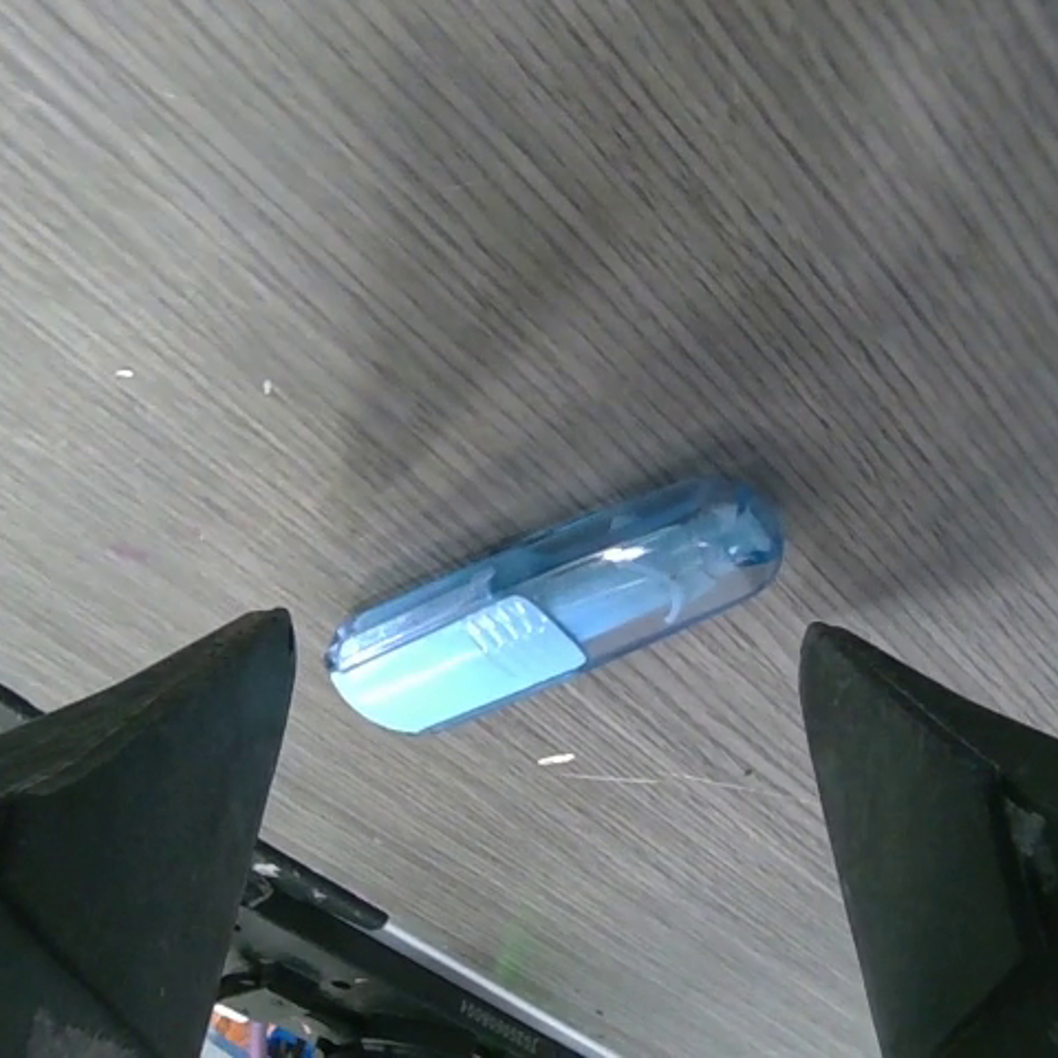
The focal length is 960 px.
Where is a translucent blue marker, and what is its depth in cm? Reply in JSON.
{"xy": [609, 583], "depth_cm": 14.4}
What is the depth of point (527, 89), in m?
0.108
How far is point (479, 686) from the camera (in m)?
0.163
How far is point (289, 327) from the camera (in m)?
0.136
